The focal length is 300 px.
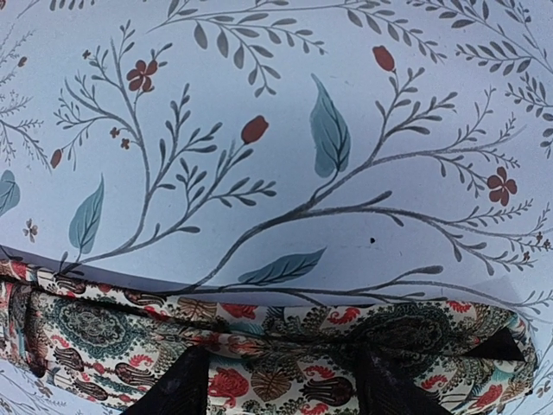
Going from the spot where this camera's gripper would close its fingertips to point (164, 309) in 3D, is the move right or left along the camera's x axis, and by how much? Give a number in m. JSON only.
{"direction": "left", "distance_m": 0.041}

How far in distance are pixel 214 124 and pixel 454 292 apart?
0.10 m

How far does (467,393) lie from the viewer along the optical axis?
0.265 feet

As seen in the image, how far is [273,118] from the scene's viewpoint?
91 mm

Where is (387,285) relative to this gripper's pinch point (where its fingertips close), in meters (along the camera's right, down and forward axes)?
(0.036, -0.025, 0.001)

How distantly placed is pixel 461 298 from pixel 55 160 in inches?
6.72

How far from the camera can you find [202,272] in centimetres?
9.7

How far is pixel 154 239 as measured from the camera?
0.320 feet

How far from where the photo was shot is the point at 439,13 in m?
0.08

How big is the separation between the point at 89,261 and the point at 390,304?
0.12 metres

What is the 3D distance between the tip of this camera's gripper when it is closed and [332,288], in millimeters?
30

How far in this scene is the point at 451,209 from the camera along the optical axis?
90 mm

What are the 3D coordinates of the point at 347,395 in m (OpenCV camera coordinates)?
(0.026, 0.069, 0.090)

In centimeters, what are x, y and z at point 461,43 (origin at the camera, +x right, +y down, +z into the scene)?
(6.8, -6.0, 8.3)

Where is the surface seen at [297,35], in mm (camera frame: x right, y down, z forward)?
(7, -57, 88)

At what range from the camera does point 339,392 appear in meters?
0.09

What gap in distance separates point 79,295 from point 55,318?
0.02 meters

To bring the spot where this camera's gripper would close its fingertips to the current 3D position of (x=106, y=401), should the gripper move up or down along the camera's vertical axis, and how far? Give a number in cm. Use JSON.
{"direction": "down", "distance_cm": 3.9}

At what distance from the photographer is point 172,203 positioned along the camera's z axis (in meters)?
0.10

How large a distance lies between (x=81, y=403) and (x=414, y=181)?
193 mm

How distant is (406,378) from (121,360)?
10.1 centimetres

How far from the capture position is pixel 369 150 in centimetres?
9.0
